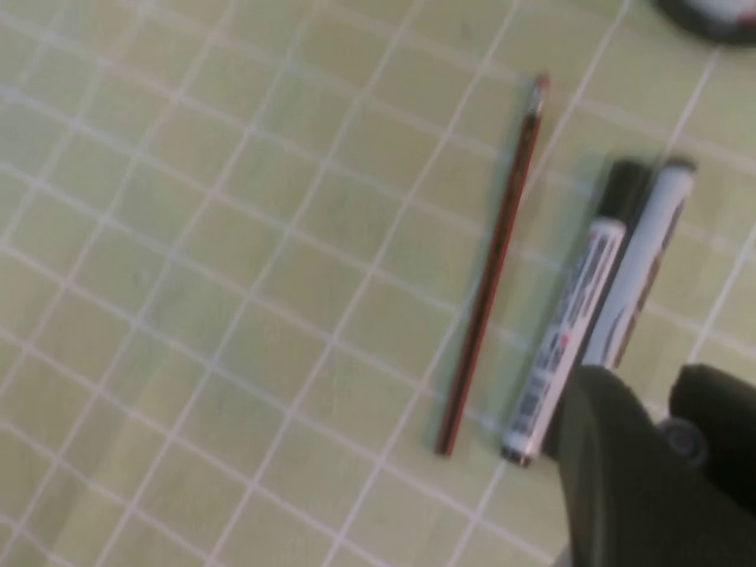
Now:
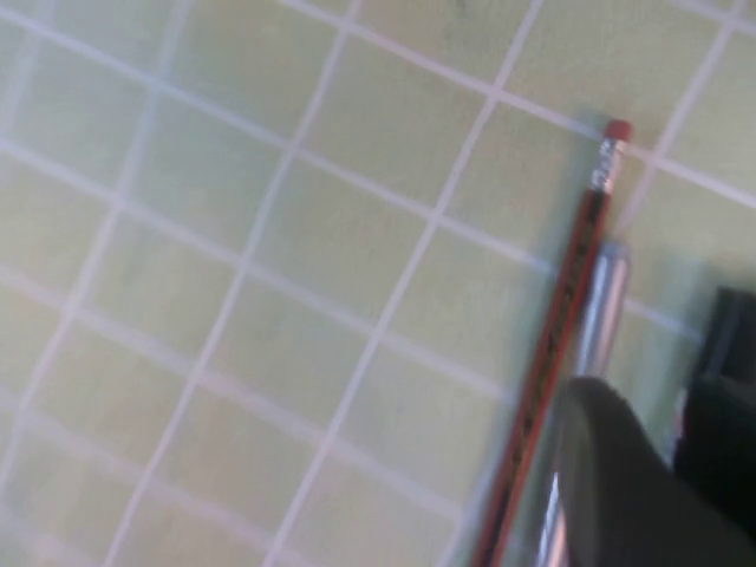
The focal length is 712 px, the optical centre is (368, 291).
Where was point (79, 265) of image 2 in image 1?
[221, 163]
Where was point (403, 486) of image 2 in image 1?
[419, 295]
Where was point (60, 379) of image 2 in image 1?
[200, 235]
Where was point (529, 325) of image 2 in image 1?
[500, 193]
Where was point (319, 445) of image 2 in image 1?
[366, 272]
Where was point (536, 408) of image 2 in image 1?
[503, 240]
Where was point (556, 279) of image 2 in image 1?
[517, 165]
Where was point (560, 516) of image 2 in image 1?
[517, 308]
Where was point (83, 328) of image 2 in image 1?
[219, 202]
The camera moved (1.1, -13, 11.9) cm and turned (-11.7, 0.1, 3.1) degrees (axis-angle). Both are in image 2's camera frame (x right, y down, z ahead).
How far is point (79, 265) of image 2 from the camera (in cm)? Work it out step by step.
Match in image 1: (221, 163)
Lens distortion: small
Corrected for the turn = (221, 163) rotated by (11.7, -0.1, -3.1) degrees = (200, 14)
Parallax in y = 14 − 265 = -251 px
Pixels from centre = 14 − 291 = -277 px
Depth = (focal length × move down − pixels from centre × move ahead) ÷ parallax = (712 × (-13) − (-277) × 11.9) ÷ (-251) = (-9256 − (-3296.3)) ÷ (-251) = -5959.7 ÷ (-251) = 23.7 cm
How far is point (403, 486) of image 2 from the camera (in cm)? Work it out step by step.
Match in image 1: (419, 295)
Lens distortion: small
Corrected for the turn = (419, 295) rotated by (11.7, -0.1, -3.1) degrees = (415, 145)
Parallax in y = 145 − 486 = -341 px
Pixels from centre = 145 − 291 = -146 px
Depth = (focal length × move down − pixels from centre × move ahead) ÷ parallax = (712 × (-13) − (-146) × 11.9) ÷ (-341) = (-9256 − (-1737.4)) ÷ (-341) = -7518.6 ÷ (-341) = 22.0 cm
